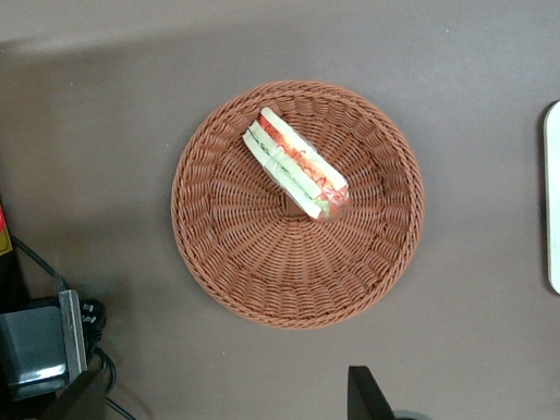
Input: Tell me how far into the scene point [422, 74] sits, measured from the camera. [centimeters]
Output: 51.3 cm
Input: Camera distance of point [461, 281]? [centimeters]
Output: 56.0 cm
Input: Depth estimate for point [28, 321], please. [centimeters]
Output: 49.8 cm
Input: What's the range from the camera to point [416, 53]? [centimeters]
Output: 50.8 cm
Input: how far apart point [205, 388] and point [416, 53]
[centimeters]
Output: 52.3 cm
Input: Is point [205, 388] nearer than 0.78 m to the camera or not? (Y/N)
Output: Y
